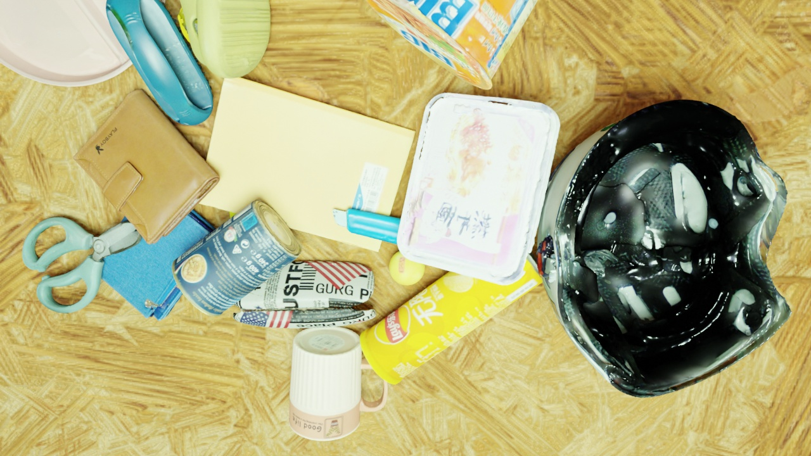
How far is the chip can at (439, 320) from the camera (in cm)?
64.6
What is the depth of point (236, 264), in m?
0.571
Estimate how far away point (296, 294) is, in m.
0.627
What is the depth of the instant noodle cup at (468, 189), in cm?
58.2
